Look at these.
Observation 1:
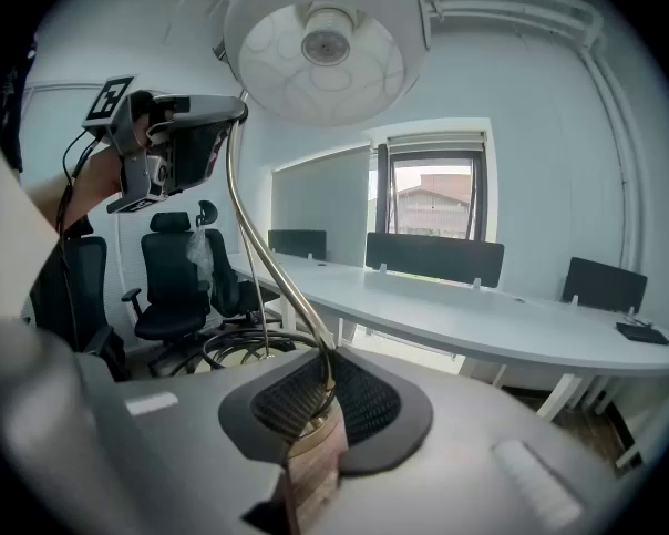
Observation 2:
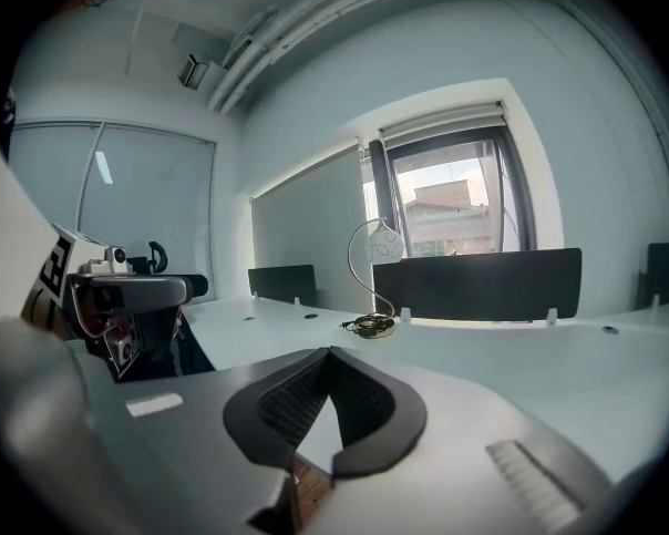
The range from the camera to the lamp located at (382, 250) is 51.0 cm.
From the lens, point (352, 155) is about 91.2 cm away.
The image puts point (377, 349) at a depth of 46.4 cm.
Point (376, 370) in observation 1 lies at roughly 7.6 cm from the camera.
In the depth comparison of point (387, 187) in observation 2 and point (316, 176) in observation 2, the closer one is point (387, 187) in observation 2.
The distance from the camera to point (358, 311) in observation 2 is 100.0 cm.
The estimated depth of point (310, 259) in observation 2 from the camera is 118.2 cm.
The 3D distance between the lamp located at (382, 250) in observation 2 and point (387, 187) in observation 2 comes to 60.9 cm.
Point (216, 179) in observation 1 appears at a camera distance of 108.8 cm.
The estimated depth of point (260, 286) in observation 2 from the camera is 127.7 cm.
